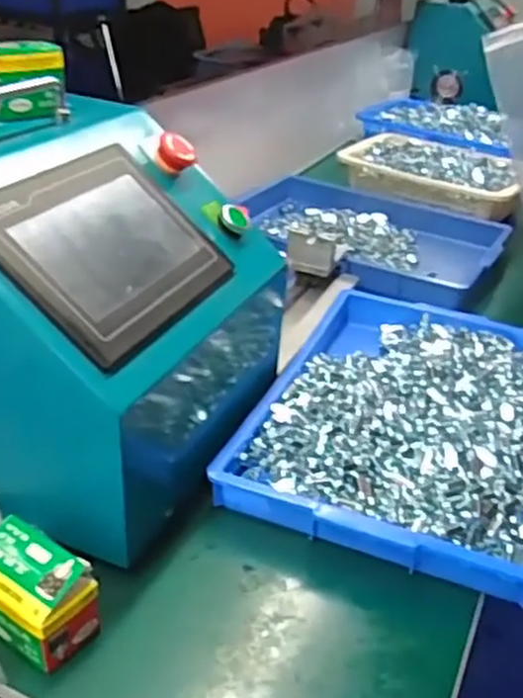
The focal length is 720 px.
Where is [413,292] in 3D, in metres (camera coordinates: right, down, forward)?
(0.214, -0.079, 1.014)

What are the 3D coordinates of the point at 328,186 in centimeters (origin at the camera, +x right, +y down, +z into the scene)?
(12.4, -29.8, 134.9)

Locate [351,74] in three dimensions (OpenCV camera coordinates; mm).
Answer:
(198, -601, 1626)

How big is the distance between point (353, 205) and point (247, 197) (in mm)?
190

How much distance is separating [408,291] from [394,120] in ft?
2.181

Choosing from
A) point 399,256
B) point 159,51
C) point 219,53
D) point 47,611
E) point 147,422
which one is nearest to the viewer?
point 47,611

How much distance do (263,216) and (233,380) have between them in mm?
592

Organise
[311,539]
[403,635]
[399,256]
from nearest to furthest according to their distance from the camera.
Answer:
[403,635], [311,539], [399,256]

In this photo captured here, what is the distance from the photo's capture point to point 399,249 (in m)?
1.170

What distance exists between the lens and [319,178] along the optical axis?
4.503 ft

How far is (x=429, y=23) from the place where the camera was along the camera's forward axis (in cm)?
183.8

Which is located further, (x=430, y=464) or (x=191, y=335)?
(x=430, y=464)

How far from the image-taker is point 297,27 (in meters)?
2.215

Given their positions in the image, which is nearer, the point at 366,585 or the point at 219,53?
the point at 366,585

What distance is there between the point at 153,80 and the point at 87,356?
2189mm

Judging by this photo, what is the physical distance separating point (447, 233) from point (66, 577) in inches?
36.98

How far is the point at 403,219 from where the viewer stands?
4.154 feet

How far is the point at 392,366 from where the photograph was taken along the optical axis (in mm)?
803

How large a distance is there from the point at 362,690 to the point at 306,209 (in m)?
0.932

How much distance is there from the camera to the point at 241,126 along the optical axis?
1.408m

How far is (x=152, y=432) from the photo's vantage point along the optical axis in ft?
2.283

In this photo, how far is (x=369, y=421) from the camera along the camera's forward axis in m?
0.708
